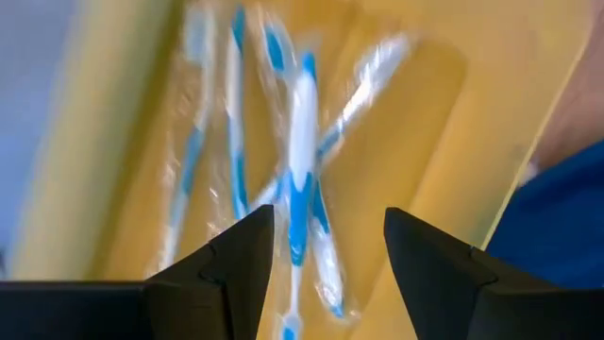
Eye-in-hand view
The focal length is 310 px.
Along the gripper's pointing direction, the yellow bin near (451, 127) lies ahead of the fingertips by 9 cm.
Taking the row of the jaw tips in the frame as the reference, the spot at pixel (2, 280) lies below it.
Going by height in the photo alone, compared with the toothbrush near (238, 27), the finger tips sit lower.
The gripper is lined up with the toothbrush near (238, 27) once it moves 5 cm to the left and 7 cm up.
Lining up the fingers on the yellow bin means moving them 8 cm to the right and 2 cm up.
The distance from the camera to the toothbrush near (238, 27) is 16 cm.
